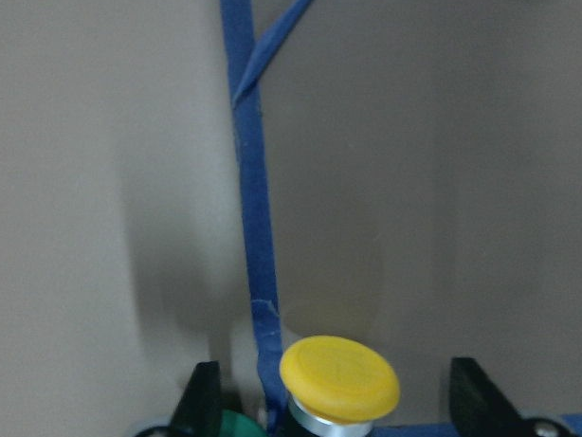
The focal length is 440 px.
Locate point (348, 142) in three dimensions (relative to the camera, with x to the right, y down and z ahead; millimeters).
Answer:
(20, -26, 150)

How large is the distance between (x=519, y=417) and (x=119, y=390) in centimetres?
13.7

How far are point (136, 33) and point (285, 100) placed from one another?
5.4 cm

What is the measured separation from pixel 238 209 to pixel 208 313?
1.58 inches

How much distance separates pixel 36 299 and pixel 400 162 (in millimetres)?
141

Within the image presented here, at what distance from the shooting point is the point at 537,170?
15.0 cm

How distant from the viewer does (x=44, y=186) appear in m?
0.156

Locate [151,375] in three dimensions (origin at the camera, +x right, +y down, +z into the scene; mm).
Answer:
(-53, 60, 167)

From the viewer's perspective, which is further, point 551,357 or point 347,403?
point 551,357

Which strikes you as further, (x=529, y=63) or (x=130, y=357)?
(x=130, y=357)

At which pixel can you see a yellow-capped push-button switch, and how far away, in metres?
[339,372], 0.146 metres

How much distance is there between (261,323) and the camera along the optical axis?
16.3cm

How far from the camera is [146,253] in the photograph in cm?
15.9

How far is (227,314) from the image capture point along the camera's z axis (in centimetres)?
16.2

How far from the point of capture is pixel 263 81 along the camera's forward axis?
148 mm

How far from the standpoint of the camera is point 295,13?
0.472 ft

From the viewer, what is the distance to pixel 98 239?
15.9 cm
